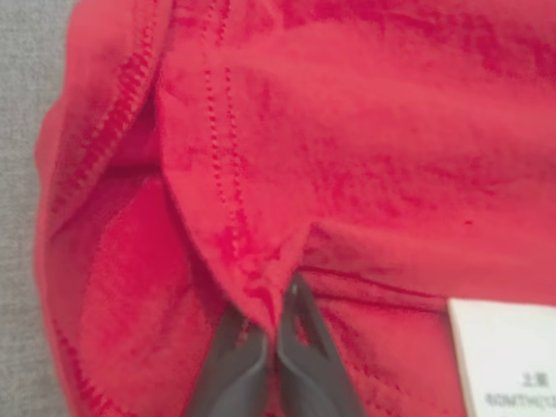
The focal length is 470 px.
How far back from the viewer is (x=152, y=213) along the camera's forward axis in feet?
0.371

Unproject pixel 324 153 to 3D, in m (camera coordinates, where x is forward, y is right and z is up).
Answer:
(0.114, 0.011, 0.013)

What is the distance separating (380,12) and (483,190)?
0.060m

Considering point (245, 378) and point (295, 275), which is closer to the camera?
point (245, 378)

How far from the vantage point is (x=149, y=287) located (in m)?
0.104

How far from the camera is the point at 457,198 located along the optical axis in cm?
11.7

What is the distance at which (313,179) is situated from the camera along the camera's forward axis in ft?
0.371

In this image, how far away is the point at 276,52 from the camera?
133 mm

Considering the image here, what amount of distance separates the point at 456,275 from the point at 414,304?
1.2 cm

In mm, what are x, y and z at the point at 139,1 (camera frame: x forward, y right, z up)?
(116, -33, 49)

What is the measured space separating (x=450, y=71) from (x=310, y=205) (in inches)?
2.36

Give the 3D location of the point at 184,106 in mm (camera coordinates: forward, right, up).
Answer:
(114, -22, 24)

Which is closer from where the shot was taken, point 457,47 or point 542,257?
point 542,257

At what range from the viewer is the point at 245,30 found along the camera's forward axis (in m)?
0.135

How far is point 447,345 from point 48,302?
86 millimetres

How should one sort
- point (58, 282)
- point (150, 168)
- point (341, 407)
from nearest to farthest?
point (341, 407), point (58, 282), point (150, 168)

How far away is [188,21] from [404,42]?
0.198 ft

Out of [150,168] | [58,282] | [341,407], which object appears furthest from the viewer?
[150,168]

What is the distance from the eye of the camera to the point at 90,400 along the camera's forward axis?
8.8 centimetres

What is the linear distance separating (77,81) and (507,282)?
107 mm

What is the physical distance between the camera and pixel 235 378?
0.239ft

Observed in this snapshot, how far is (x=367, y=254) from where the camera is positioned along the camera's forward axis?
103 mm

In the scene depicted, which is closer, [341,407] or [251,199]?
[341,407]
